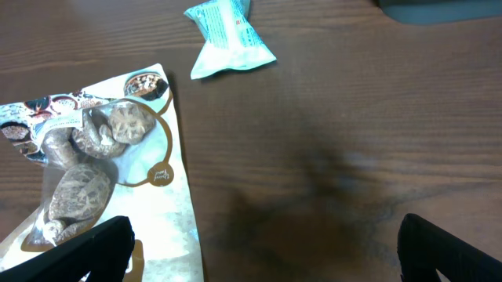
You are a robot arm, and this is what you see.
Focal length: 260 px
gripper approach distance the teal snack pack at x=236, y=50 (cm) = 19.9
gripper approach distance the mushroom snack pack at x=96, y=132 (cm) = 13.3
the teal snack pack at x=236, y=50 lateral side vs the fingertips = left
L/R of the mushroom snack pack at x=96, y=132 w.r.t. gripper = left
